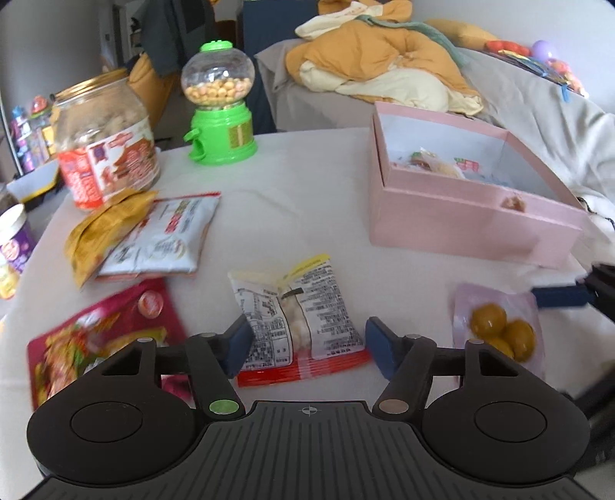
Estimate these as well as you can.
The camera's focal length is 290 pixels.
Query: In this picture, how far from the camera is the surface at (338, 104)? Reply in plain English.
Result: The estimated depth of the surface at (338, 104) from the camera is 33.5 inches.
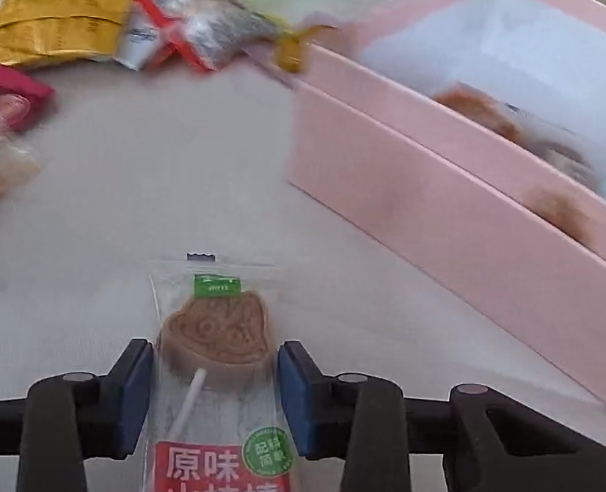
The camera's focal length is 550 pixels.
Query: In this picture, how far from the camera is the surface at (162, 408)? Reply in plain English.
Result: The estimated depth of the surface at (162, 408) from the camera is 5.1 inches.
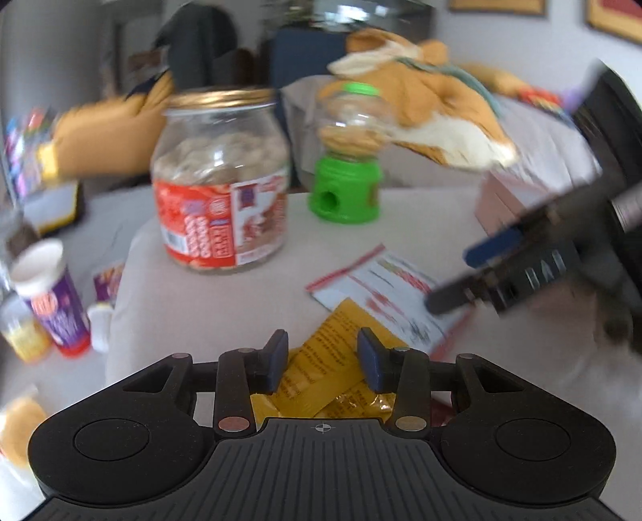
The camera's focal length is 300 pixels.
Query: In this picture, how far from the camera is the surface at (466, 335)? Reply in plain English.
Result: The estimated depth of the surface at (466, 335) from the camera is 8.0 inches.
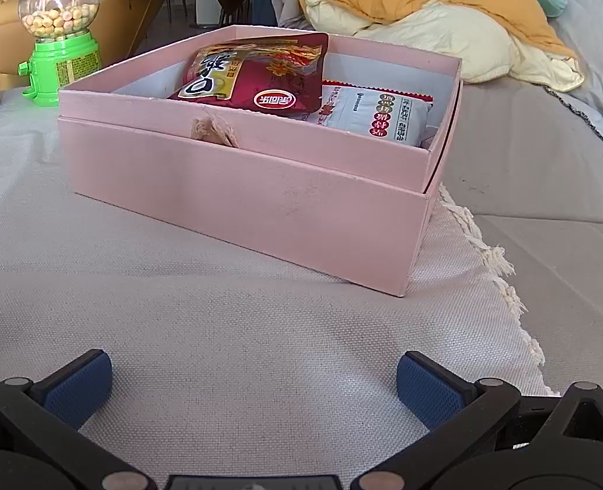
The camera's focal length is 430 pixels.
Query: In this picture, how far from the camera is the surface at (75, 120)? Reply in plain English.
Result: The estimated depth of the surface at (75, 120) from the camera is 7.9 inches.
